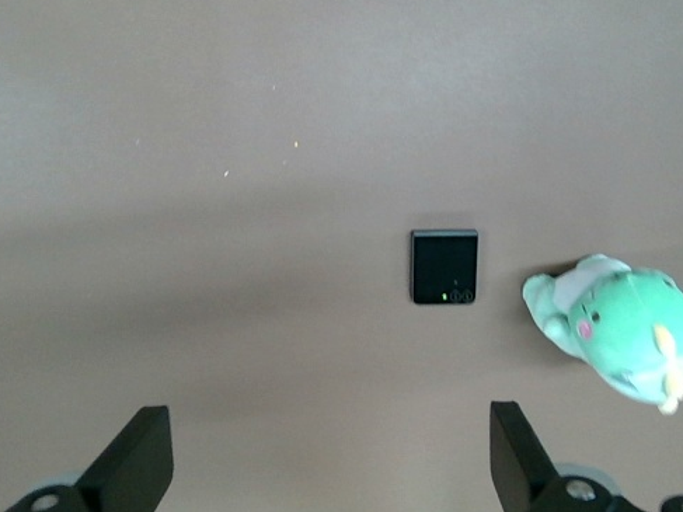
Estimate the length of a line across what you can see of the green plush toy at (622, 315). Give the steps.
Actual span ≈ 9.8 cm
Endpoints: (588, 362), (656, 270)
Span in the image = √((656 − 588)² + (362 − 270)²) = 114 px
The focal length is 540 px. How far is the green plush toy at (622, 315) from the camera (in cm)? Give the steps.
Distance = focal length × actual span ÷ span in the image = 540 × 9.8 ÷ 114 = 46.4 cm
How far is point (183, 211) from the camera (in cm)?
58.4
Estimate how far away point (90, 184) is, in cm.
57.5
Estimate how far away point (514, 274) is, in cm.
60.7
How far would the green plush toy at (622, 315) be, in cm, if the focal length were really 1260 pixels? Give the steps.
Distance = focal length × actual span ÷ span in the image = 1260 × 9.8 ÷ 114 = 108.3 cm
